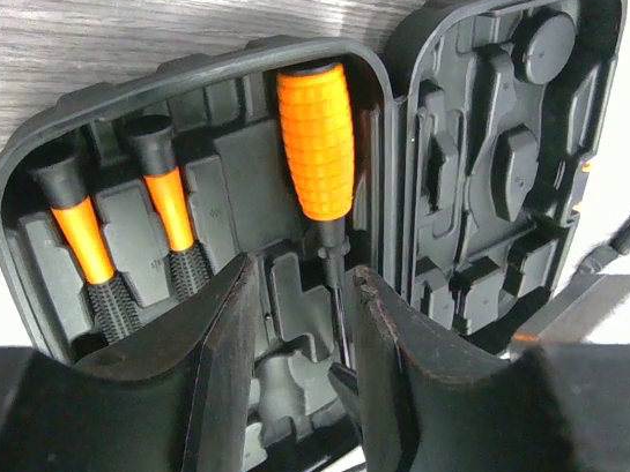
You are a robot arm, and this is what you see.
Prompt: Which border of the frame, right or left, lies nearest the long screwdriver located at column 152, row 129? Format: JSON
Response: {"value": "left"}

Prompt: If you widened the canvas to add room next to the large orange-handled screwdriver located at column 311, row 84 on the side away from the long screwdriver located at column 152, row 129, which edge would you extend, right or left? Format: JSON
Response: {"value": "right"}

Prompt: Which way should the camera turn, left or right, for the tool case located at column 481, row 90 to leave the frame before whatever is at the centre of the current view does? Format: JSON
Response: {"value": "left"}

